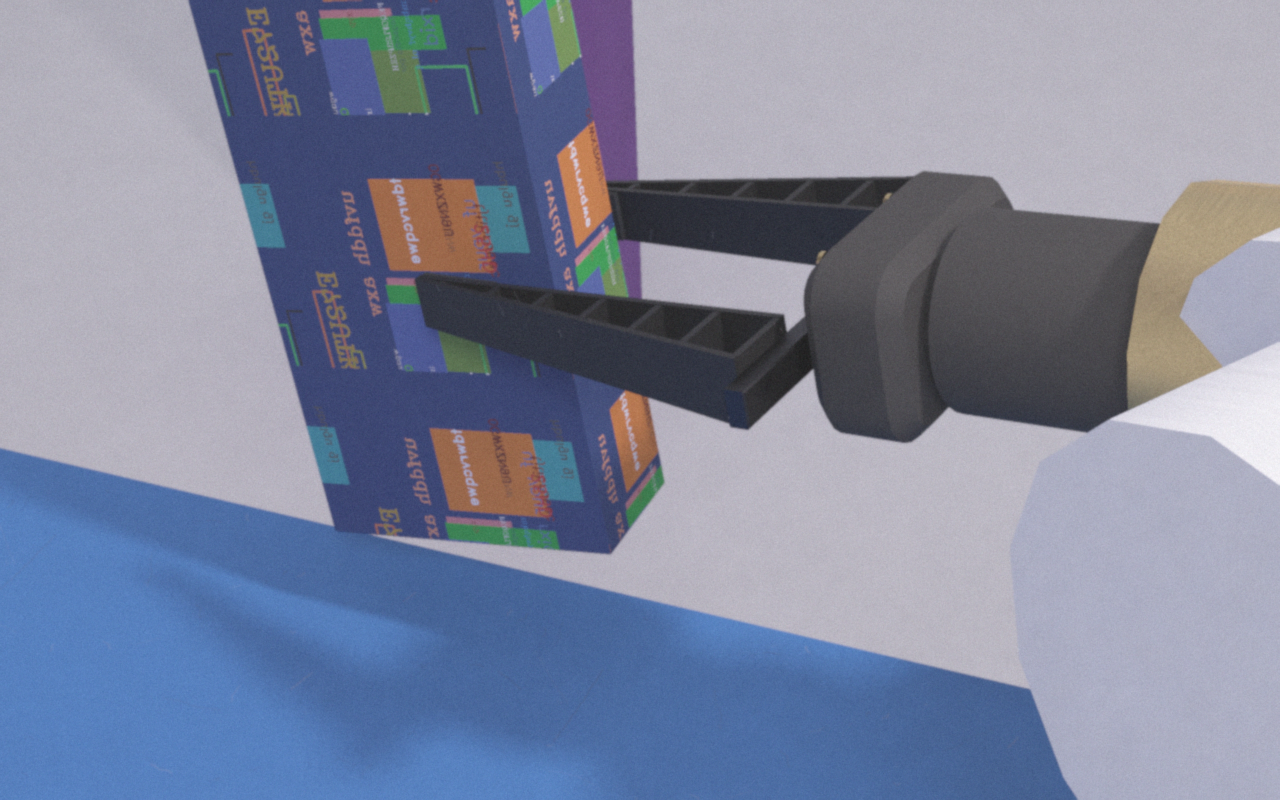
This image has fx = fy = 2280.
Between the surface at column 802, row 187 and the surface at column 1059, row 291, the one more in the foreground is the surface at column 1059, row 291.
In this image, the depth of the surface at column 592, row 493 is roughly 25.5in.
The range from the camera to the surface at column 634, row 218 is 25.4in.
Compared with the surface at column 496, row 518, the surface at column 754, row 263 is farther from the lens by 68.9in.
The distance between the lens and the surface at column 978, row 614 is 77.4in.
